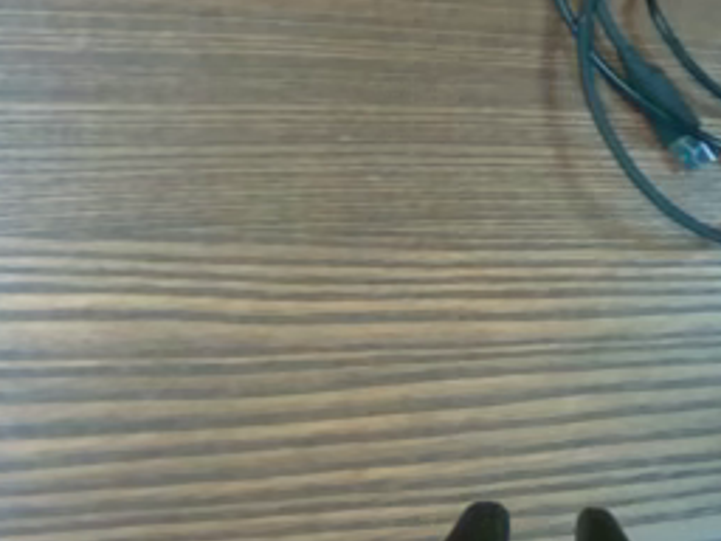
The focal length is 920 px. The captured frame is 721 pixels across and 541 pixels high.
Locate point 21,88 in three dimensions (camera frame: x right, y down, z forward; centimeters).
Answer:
(-9.1, -5.1, 27.3)

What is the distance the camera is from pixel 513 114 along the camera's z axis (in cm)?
29.5

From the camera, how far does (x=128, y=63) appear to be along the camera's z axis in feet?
0.908

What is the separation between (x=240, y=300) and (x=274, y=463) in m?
0.050

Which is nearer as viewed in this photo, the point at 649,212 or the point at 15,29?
the point at 15,29

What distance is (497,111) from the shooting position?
29.5 centimetres

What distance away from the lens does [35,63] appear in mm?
273

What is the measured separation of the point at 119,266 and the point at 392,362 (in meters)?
0.084

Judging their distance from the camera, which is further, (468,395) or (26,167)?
(468,395)

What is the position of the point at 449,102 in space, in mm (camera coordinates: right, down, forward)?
(29, -54, 292)

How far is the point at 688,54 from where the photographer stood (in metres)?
0.306

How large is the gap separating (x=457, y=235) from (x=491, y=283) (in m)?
0.019

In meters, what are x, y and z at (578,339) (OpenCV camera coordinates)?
(0.073, 0.023, 0.300)

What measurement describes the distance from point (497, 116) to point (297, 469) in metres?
0.126

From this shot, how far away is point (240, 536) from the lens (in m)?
0.284

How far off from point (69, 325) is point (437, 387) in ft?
0.353

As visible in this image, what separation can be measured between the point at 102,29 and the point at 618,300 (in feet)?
0.588

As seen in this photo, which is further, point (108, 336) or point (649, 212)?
point (649, 212)

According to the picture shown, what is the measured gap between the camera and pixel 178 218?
280mm

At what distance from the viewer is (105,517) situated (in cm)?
27.9

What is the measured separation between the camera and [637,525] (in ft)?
1.001
